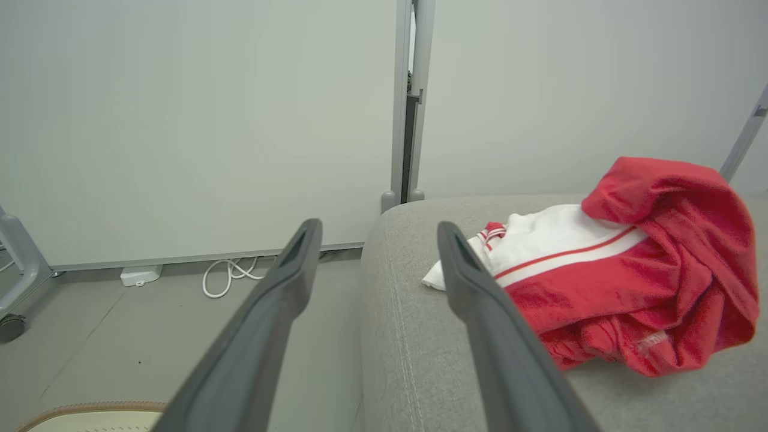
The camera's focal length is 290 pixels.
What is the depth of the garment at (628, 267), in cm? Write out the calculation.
Real span ≈ 14.7 cm
Edge pixels: (591, 193), (680, 370)
Span in pixels = √((680 - 591)² + (370 - 193)²) = 198 px
Depth = focal length · real span / span in pixels = 290 · 14.7 / 198 = 21.5 cm
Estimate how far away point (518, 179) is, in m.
0.841
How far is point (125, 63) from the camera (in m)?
0.561
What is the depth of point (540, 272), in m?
0.228
